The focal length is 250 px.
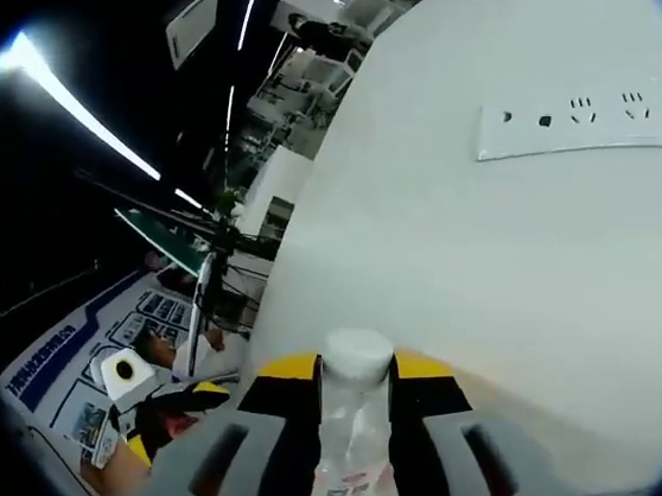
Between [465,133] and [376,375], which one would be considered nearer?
[376,375]

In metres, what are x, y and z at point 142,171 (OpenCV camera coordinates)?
(-3.111, -1.201, 3.087)

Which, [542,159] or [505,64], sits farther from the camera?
[505,64]

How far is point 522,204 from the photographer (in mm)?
113

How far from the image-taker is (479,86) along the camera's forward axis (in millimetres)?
163

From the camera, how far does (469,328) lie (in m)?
0.123

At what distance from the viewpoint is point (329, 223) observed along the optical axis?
355 millimetres

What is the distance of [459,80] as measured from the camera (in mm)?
191

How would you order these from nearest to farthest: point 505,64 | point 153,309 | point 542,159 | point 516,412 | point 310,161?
point 516,412, point 542,159, point 505,64, point 310,161, point 153,309

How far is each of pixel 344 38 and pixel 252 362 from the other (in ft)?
10.717

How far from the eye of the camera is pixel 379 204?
25.5 centimetres

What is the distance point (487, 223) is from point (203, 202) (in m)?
5.184

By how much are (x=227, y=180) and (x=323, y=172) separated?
4.810 m

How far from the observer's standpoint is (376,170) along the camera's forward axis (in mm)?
285

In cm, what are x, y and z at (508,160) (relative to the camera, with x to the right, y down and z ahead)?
(11.6, -5.7, 12.7)

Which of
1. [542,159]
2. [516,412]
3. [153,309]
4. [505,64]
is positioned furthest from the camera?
[153,309]

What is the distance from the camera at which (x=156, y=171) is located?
3.444 m

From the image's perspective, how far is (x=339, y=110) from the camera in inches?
21.89

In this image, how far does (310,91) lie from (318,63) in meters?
1.935

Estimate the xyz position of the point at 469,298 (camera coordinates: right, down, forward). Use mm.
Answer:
(81, 31, 130)

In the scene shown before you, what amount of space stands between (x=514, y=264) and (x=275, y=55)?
5434mm

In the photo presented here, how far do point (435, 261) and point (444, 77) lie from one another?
0.219 m

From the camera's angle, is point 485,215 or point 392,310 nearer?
point 485,215
